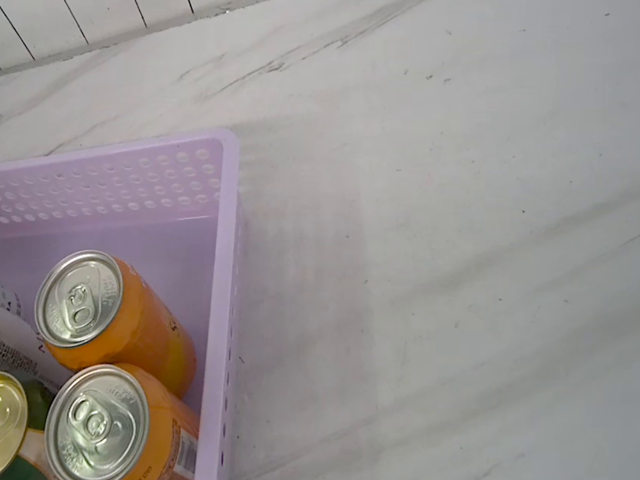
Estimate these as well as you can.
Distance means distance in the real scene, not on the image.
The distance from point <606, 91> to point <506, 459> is 247 millimetres.
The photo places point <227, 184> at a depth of 321 millimetres.
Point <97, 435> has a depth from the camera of 219 millimetres.
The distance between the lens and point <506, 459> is 314 millimetres.
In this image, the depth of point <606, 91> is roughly 423 millimetres.
